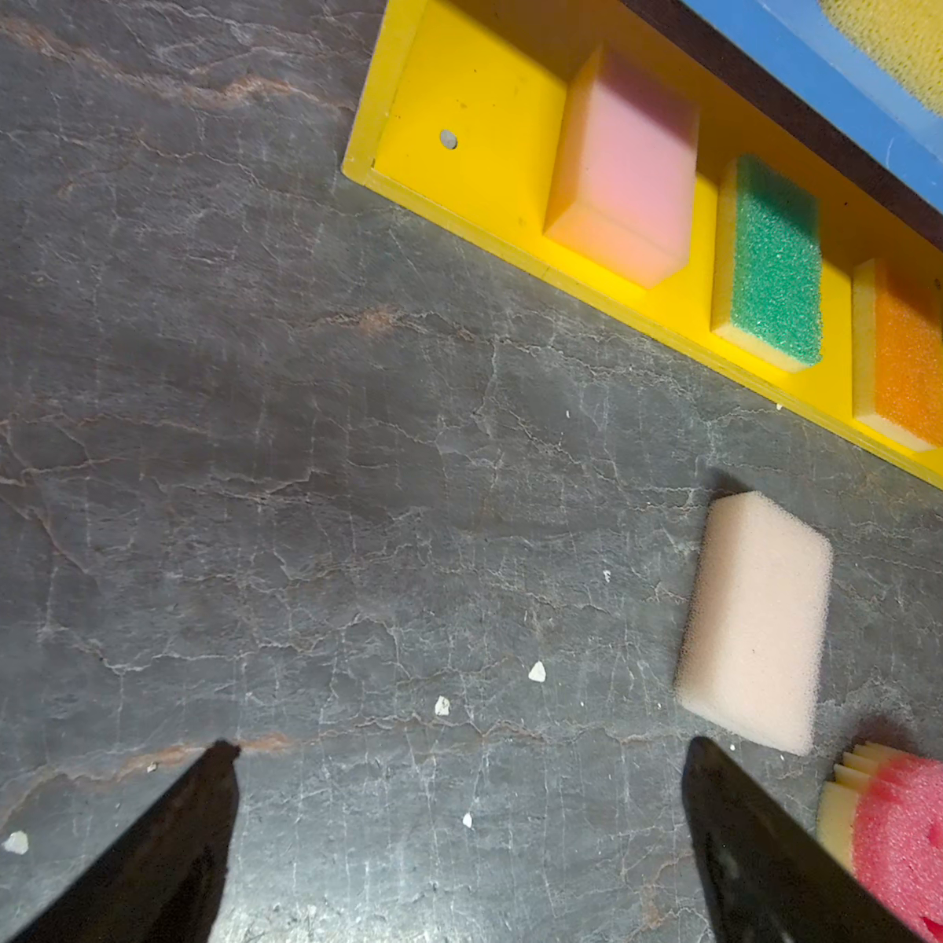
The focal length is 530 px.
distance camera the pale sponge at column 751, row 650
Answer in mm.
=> 265 millimetres
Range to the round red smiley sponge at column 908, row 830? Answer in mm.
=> 273 millimetres
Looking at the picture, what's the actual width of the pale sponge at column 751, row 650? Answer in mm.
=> 75 millimetres
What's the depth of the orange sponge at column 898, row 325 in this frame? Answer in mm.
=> 372 millimetres
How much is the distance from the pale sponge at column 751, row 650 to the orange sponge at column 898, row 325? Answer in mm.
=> 263 millimetres
